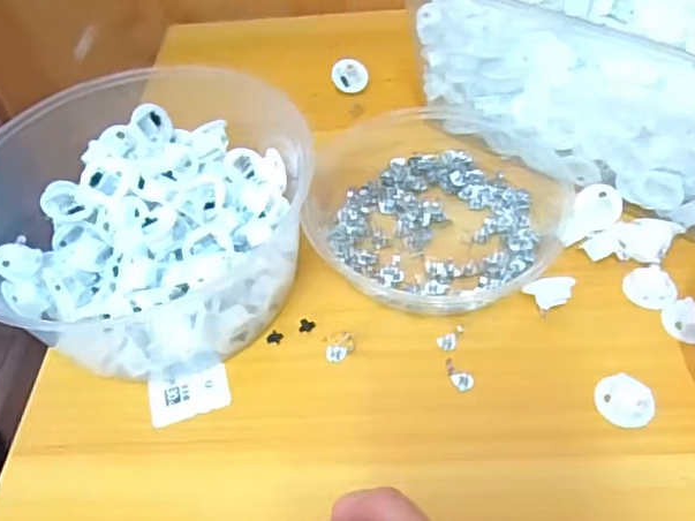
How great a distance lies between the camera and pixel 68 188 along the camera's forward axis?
46.8cm

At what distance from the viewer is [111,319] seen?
1.339ft

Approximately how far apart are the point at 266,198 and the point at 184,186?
2.23 inches

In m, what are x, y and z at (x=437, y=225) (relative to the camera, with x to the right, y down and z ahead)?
(0.067, -0.026, 0.487)

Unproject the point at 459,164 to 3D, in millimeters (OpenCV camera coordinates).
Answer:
(89, -77, 517)

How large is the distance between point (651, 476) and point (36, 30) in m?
0.776

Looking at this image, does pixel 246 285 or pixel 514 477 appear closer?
pixel 514 477

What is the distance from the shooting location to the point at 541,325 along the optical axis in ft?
1.386

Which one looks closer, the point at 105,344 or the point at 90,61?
the point at 105,344

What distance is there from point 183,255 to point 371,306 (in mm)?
131

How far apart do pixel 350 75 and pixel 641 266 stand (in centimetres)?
31.1

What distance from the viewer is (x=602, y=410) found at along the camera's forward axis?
0.381 meters

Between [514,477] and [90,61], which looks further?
[90,61]

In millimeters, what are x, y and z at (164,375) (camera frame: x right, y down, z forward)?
(-118, 74, 421)

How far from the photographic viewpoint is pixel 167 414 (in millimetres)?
407

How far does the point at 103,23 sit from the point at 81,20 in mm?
24

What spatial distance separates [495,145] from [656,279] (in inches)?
6.61

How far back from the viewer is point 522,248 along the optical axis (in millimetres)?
462

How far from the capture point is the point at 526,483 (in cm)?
36.7

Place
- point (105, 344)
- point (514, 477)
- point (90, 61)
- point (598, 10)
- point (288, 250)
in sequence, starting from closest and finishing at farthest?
point (514, 477)
point (105, 344)
point (288, 250)
point (598, 10)
point (90, 61)

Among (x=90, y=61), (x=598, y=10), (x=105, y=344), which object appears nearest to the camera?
(x=105, y=344)

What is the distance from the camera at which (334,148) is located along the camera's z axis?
1.752 feet

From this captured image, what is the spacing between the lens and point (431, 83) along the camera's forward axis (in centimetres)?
53.5
